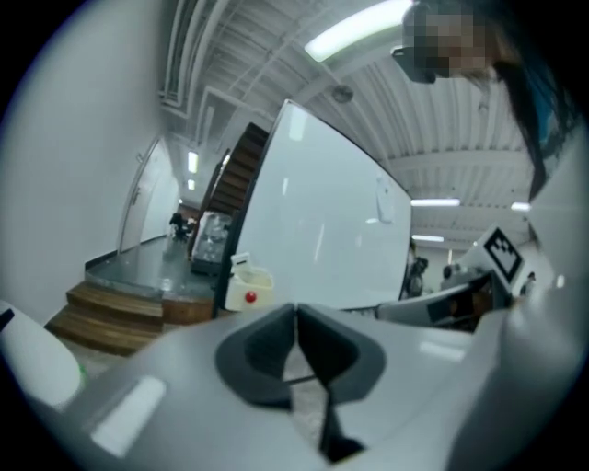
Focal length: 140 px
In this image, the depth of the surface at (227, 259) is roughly 41.2 centimetres.
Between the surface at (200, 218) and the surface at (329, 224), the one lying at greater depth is the surface at (200, 218).
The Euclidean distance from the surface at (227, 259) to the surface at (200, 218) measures 314.1 centimetres.
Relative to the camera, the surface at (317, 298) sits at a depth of 57.3 centimetres.
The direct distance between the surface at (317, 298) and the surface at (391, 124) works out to 232.4 centimetres.
